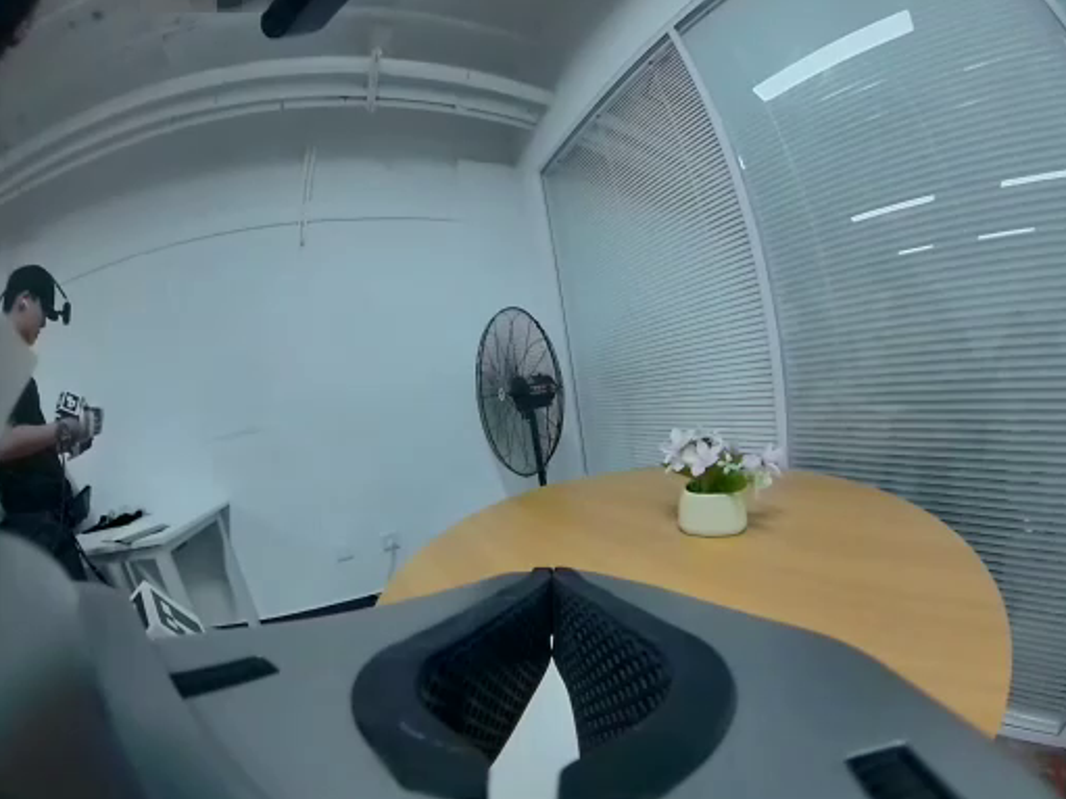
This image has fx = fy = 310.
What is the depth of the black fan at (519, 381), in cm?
147.5
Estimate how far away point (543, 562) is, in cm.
50.8
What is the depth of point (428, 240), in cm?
158.9
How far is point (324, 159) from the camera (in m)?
1.320
